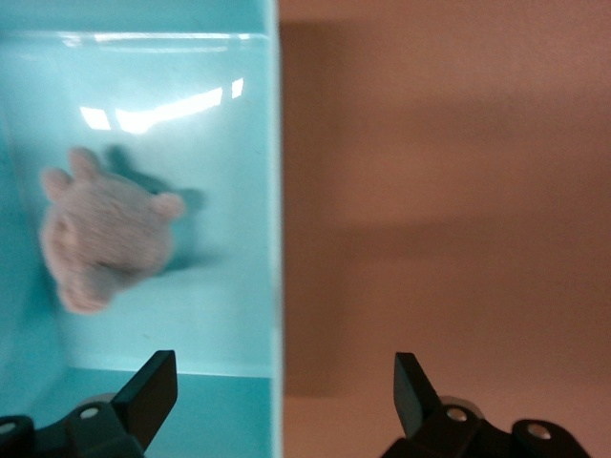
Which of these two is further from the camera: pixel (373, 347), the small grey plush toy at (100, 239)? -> pixel (373, 347)
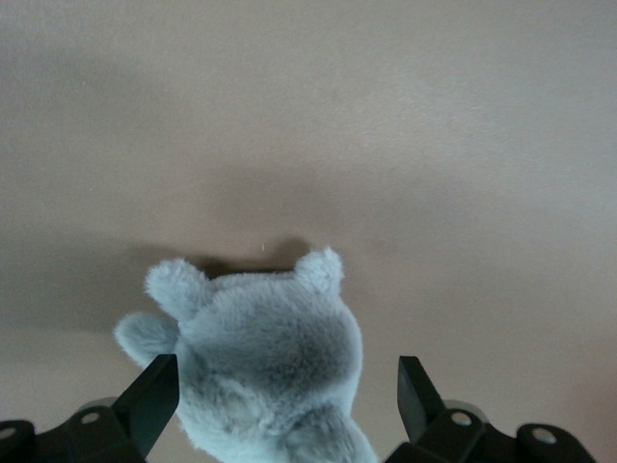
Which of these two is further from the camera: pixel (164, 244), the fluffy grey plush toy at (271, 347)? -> pixel (164, 244)
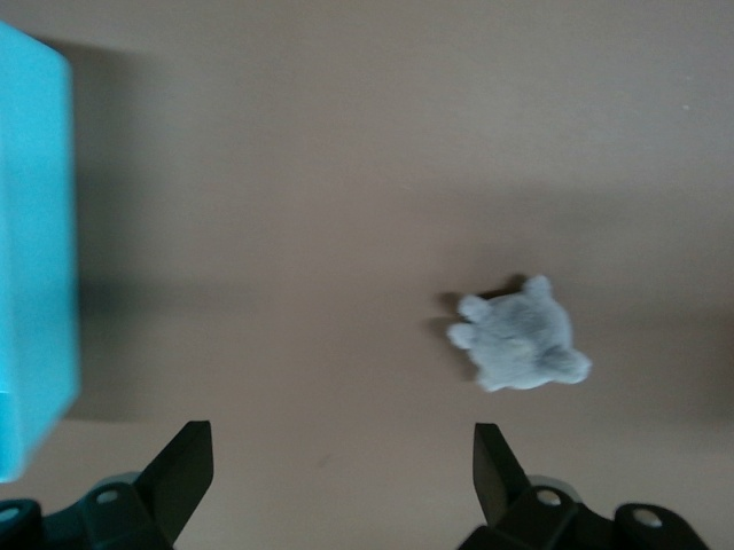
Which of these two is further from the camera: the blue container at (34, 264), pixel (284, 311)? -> pixel (284, 311)
